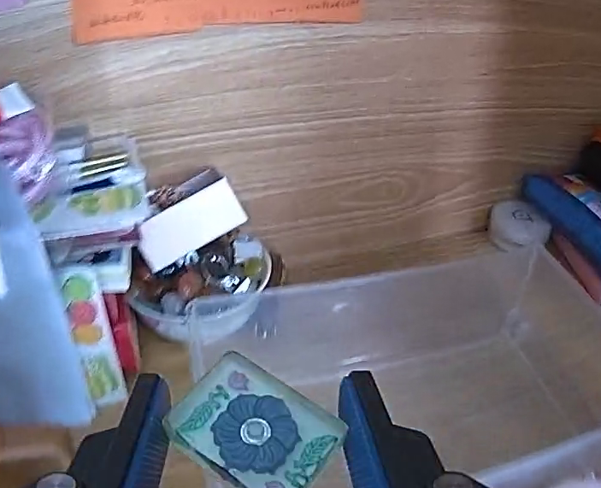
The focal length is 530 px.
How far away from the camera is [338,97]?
1.322 ft

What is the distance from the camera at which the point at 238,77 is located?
368mm

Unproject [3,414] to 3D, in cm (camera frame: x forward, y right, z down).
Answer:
(29.6, -19.6, 11.3)

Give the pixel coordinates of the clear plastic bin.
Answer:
(592, 378)

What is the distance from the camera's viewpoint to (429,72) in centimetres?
41.5

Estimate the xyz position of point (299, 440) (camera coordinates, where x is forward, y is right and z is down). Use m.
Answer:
(0.117, 0.000, 0.046)

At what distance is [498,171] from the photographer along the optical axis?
492 mm

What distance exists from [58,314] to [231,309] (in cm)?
10.6

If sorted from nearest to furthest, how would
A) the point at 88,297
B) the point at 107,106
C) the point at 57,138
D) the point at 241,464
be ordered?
the point at 241,464, the point at 88,297, the point at 57,138, the point at 107,106

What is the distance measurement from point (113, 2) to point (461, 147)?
1.054 feet

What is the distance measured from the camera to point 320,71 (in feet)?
1.267

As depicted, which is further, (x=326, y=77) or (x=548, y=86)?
(x=548, y=86)

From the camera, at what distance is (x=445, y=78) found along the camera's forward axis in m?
0.422

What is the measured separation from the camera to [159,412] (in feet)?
0.346

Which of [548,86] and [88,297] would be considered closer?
[88,297]

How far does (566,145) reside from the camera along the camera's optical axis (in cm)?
50.2

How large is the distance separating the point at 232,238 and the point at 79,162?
128 millimetres

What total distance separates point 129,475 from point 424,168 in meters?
0.422

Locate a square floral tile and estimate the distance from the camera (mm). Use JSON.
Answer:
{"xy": [255, 433], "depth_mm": 116}
